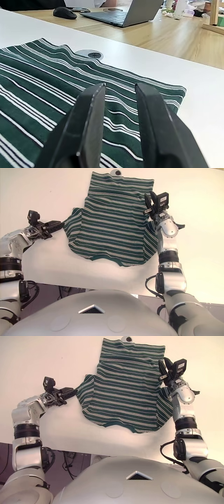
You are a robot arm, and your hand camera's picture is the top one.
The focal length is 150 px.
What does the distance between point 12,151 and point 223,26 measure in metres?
0.871

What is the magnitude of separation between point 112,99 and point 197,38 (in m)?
0.536

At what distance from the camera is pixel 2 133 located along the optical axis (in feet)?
0.427

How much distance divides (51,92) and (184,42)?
47.2cm

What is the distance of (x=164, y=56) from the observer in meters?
0.356

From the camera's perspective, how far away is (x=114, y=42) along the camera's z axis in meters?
0.394

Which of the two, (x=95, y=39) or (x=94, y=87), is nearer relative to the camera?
(x=94, y=87)

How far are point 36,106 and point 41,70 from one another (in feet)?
0.255

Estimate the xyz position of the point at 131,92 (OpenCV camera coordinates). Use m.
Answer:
(0.026, 0.011, 0.203)

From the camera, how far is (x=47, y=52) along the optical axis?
0.920 feet

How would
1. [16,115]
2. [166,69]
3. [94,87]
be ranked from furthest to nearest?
[166,69], [16,115], [94,87]

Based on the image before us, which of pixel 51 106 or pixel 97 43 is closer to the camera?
pixel 51 106

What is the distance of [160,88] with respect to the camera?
22.0 centimetres

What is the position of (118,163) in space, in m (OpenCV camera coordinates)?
(0.005, 0.063, 0.117)

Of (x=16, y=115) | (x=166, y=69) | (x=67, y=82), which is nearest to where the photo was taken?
(x=16, y=115)

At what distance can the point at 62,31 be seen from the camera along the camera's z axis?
429 mm

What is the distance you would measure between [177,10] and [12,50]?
0.926 meters

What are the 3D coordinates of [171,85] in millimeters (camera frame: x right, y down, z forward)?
(93, 3, 230)

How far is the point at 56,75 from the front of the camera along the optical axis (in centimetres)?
21.6

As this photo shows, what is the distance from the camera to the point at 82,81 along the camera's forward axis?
213mm

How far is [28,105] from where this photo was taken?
160 mm

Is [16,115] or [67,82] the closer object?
[16,115]

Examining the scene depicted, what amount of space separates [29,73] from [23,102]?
0.064 m
